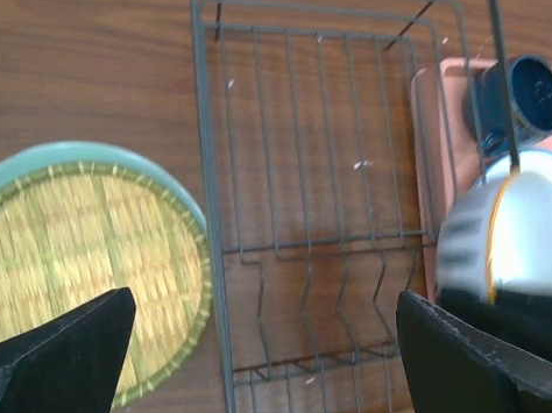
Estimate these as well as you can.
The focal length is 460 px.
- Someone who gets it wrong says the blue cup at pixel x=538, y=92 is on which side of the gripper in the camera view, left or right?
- left
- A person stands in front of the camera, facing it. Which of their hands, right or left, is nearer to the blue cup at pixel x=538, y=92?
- left
